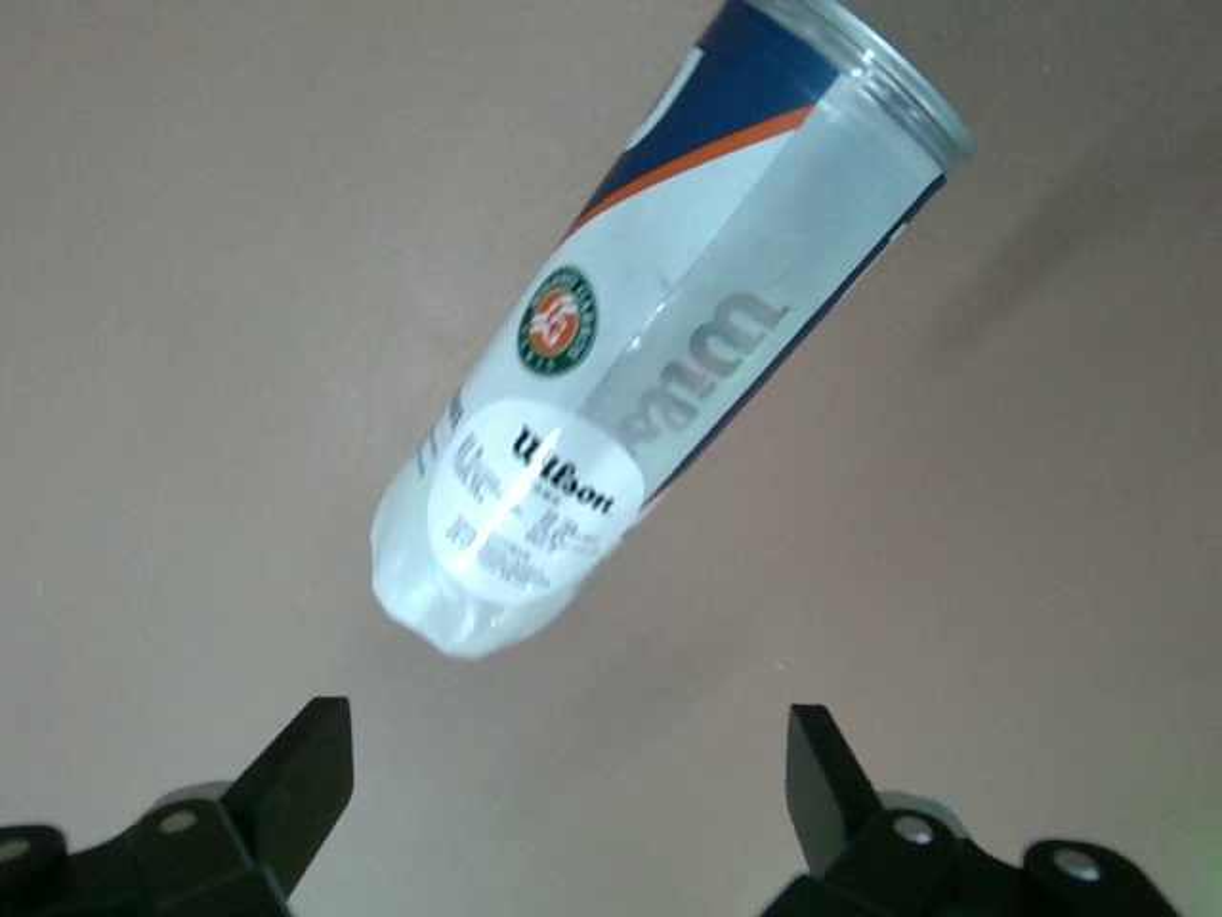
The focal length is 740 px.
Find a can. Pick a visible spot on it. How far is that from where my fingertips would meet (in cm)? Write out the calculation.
Where the fingertips would meet: pixel (570, 746), depth ~ 16.4 cm
Can: pixel (795, 142), depth ~ 16.7 cm
Ahead = object depth - fingertip depth = 16.7 - 16.4 = 0.3 cm
Right of the fingertips ~ 5.1 cm
Down from the fingertips ~ -13.6 cm
Distance = sqrt(ahead**2 + right**2 + down**2) = sqrt(0.3**2 + 5.1**2 + (-13.6)**2) = 14.5 cm
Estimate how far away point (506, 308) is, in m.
0.266
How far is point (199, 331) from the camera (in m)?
0.283
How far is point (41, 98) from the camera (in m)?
0.252
